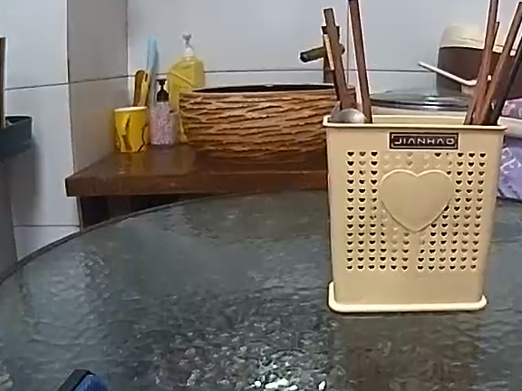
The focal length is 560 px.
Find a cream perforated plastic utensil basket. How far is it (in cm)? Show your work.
Location: (412, 179)
Endpoints: (329, 214), (494, 211)
Apparent size = √((494 − 329)² + (214 − 211)²) = 165 px
Real size ≈ 13.1 cm
Depth = focal length × real size ÷ apparent size = 560 × 13.1 ÷ 165 = 44.5 cm
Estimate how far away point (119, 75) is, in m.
1.314
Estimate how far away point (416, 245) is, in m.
0.440
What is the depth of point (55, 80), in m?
1.005
